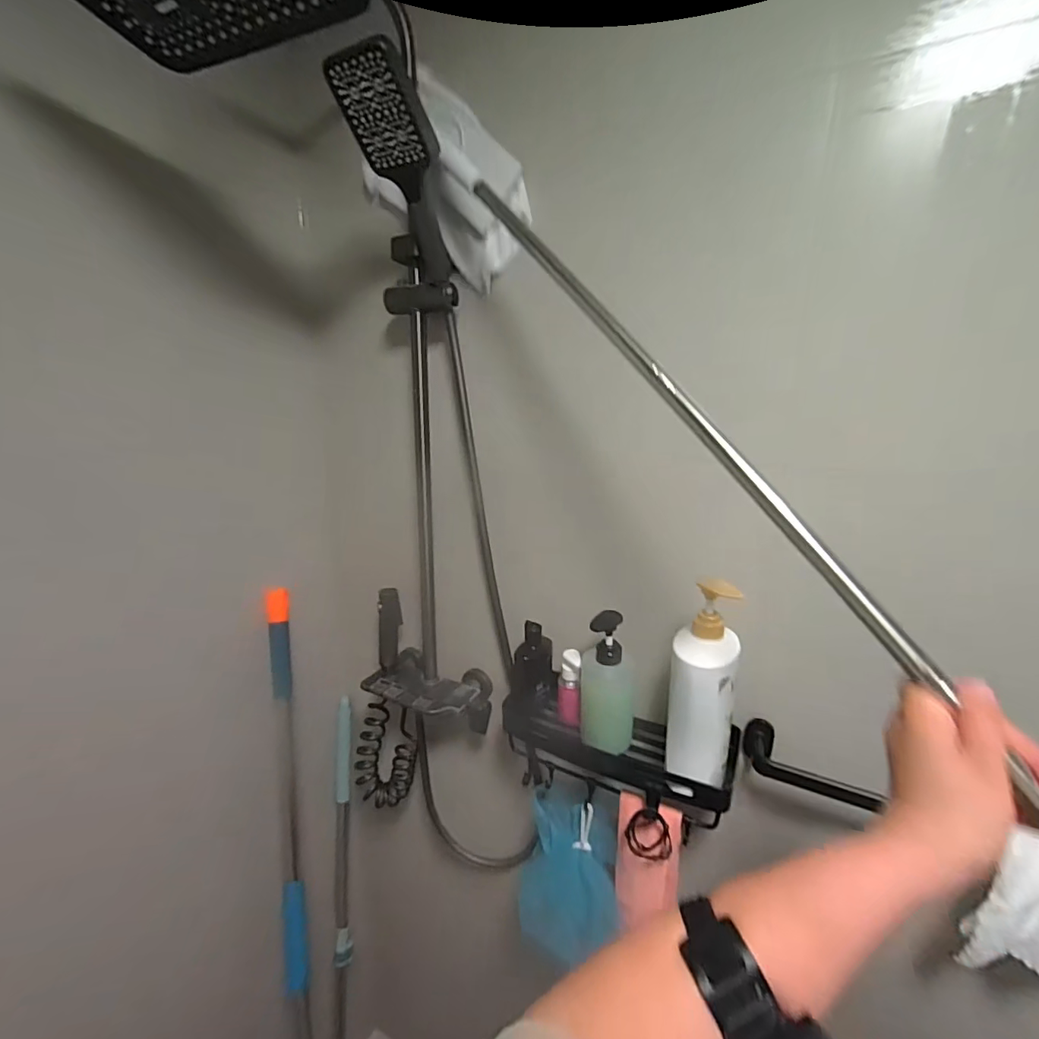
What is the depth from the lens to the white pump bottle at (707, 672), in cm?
59.2
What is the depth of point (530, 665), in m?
0.74
